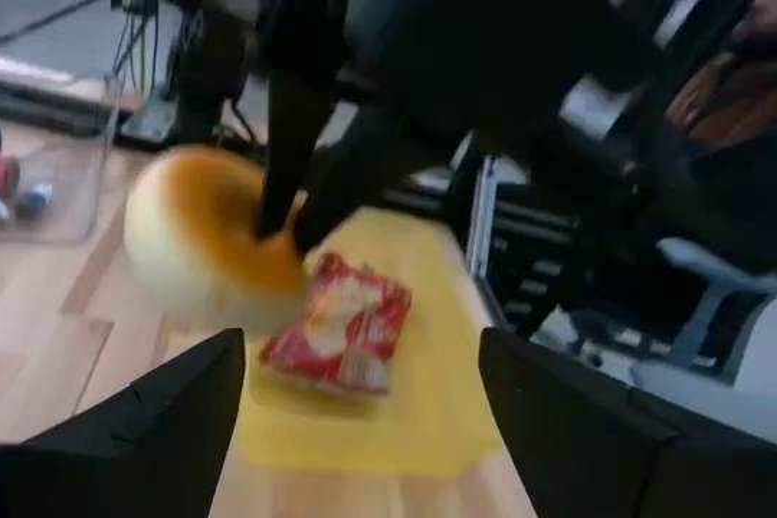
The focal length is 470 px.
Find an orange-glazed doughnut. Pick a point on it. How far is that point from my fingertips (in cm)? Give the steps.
Where the fingertips would meet: at (365, 344), depth ≈ 11.0 cm
Orange-glazed doughnut: at (226, 279), depth ≈ 14.2 cm
Forward = object depth − fingertip depth = 14.2 − 11.0 = 3.2 cm
Right of the fingertips ≈ -3.9 cm
Down from the fingertips ≈ -1.4 cm
Distance = √(forward² + right² + down²) = √(3.2² + (-3.9)² + (-1.4)²) = 5.2 cm
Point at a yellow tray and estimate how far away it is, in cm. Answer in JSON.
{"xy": [419, 432], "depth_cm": 35.0}
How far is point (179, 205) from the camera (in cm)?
14.9
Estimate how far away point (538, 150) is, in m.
0.15
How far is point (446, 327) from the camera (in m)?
0.42
